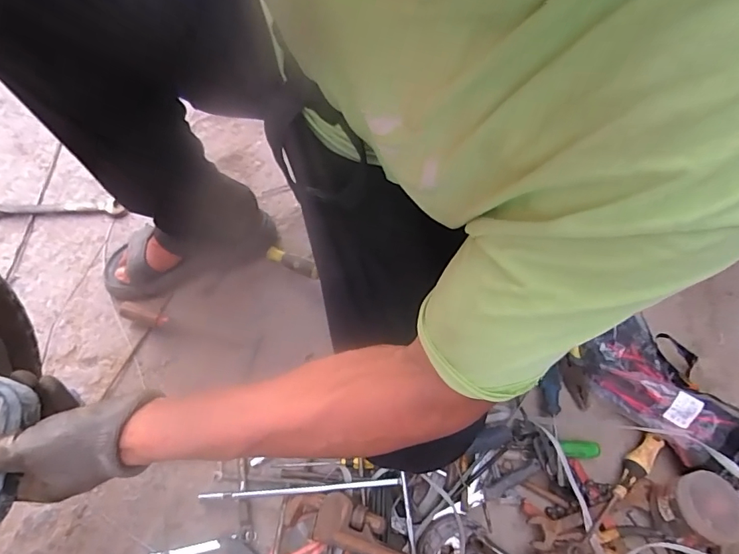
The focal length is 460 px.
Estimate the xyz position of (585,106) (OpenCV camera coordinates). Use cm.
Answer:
(8.4, -6.6, 18.6)

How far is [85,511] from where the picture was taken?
0.622 meters

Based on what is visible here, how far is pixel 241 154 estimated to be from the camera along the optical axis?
3.064ft

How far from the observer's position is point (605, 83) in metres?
0.179

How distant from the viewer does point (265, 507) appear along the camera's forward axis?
2.060 ft

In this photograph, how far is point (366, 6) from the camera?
220 millimetres

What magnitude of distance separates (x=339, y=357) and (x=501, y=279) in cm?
16.8

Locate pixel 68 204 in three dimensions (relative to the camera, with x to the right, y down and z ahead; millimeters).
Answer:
(-566, -133, 867)

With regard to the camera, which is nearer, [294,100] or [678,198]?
[678,198]

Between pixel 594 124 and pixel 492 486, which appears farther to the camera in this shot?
pixel 492 486

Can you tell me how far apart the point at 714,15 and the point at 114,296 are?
0.825m

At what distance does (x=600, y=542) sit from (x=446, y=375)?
46.9 centimetres

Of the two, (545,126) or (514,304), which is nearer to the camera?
(545,126)

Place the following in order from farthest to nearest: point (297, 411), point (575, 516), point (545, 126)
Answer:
1. point (575, 516)
2. point (297, 411)
3. point (545, 126)

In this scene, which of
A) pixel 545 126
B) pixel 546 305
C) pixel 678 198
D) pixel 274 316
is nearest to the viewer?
pixel 678 198

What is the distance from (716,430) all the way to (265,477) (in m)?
0.619

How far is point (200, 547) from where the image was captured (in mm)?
590

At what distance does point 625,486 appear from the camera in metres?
0.609

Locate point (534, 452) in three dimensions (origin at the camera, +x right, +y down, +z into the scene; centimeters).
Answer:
(23.3, 25.1, 63.8)

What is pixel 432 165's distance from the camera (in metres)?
0.273

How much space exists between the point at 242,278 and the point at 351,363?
1.520 ft

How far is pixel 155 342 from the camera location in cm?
72.5

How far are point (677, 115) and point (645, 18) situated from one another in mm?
34
